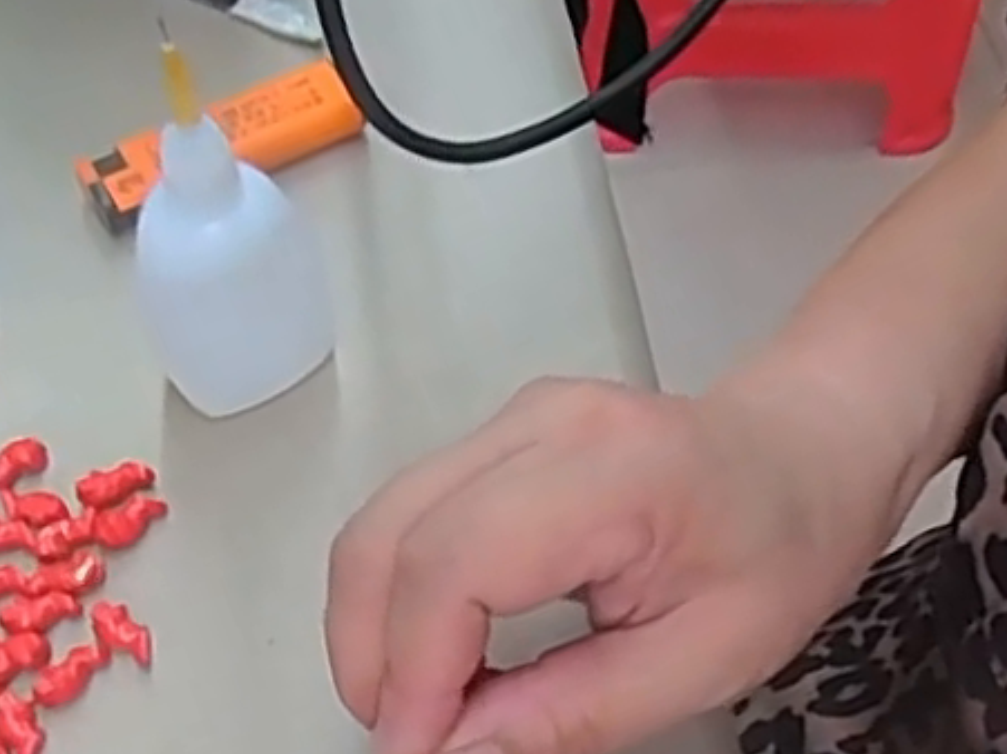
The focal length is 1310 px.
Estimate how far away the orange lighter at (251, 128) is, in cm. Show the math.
Opposite edges: (88, 202), (347, 94)
Real size ≈ 8.0 cm
Size in the image = sqrt((347 - 88)^2 + (202 - 94)^2) = 281 px
Depth = focal length * real size / size in the image = 1310 * 8.0 / 281 = 37.3 cm
